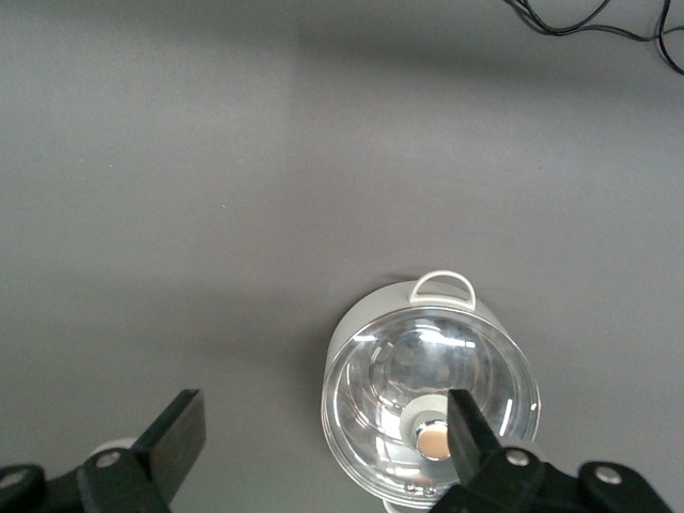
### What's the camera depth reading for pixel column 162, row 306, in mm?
588 millimeters

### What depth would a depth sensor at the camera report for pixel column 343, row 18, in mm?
520 millimeters

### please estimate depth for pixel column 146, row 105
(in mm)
546 millimeters

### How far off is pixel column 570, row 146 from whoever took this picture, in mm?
533 millimeters

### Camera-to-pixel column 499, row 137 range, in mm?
535 millimeters

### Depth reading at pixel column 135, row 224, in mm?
571 millimeters

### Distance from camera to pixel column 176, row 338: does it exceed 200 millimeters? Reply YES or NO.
YES

